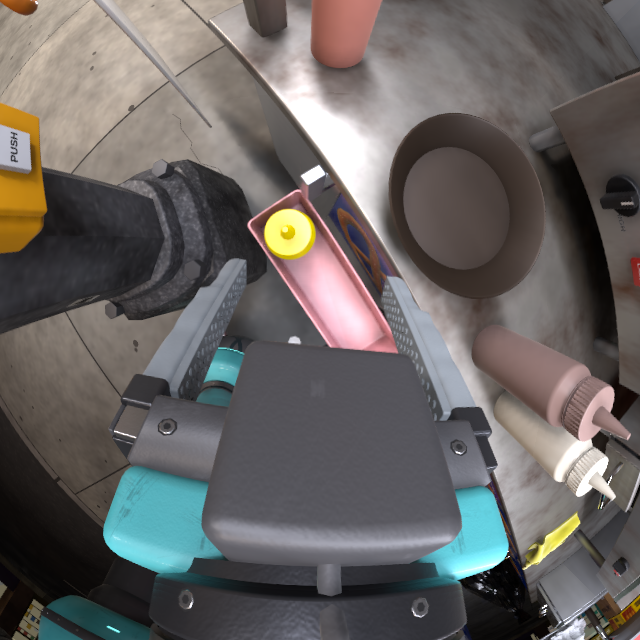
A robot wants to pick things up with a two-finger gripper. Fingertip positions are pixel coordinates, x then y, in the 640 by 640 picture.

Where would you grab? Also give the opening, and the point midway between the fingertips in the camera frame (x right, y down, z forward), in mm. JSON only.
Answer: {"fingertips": [[581, 447], [614, 384]], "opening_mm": 53, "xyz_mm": [203, 70, 132]}

